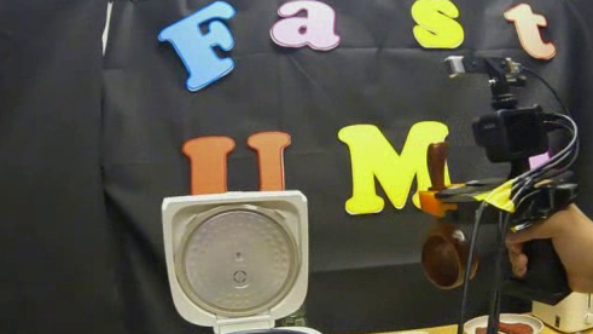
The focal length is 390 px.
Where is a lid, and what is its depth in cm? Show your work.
Location: (234, 234)
Edge pixels: (167, 265), (307, 257)
Size in pixels = sqrt((307 - 167)^2 + (265 - 257)^2) = 140 px
True size ≈ 21.7 cm
Distance = focal length * true size / size in pixels = 390 * 21.7 / 140 = 60.5 cm
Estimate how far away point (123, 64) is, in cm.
101.6
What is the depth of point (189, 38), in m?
1.04
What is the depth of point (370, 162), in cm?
104.5
